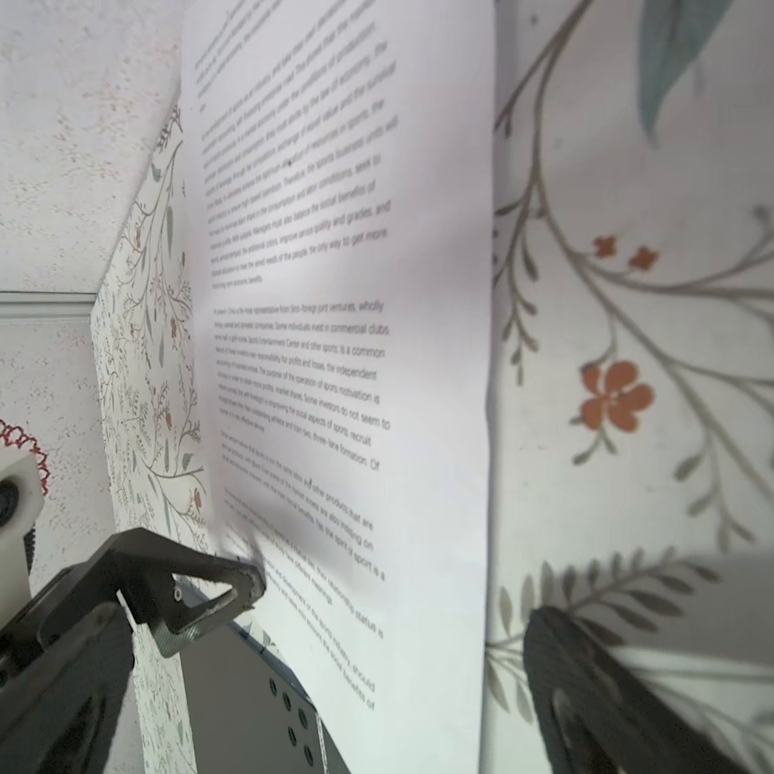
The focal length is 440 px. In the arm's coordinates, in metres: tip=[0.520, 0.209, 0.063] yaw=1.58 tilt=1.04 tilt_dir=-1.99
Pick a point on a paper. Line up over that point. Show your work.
Paper: pixel (335, 99)
Going straight down, the gripper lands at: (454, 575)
Offset right in the image ≈ -0.046 m
Offset up in the image ≈ 0.129 m
Image right, in the arm's axes = (cos(yaw), sin(yaw)) = (cos(1.58), sin(1.58)) = (-0.009, 1.000)
Image up, in the arm's axes = (-sin(yaw), cos(yaw)) = (-1.000, -0.009)
Move = offset right × image right + offset up × image up = -0.046 × (-0.009, 1.000) + 0.129 × (-1.000, -0.009) = (-0.129, -0.047) m
New position = tip + move = (0.520, 0.209) + (-0.129, -0.047) = (0.391, 0.162) m
Distance to move = √((-0.129)² + (-0.047)²) = 0.137 m
Lined up before the move (within 0.02 m)? 0.137 ≥ 0.02, so no
